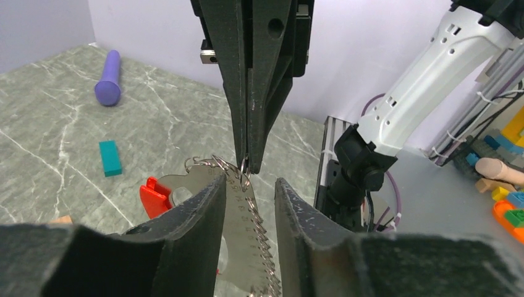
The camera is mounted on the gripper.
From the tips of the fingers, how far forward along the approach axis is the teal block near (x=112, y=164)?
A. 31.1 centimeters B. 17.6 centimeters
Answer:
B. 17.6 centimeters
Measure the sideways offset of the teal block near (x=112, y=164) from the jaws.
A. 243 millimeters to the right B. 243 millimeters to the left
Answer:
B. 243 millimeters to the left
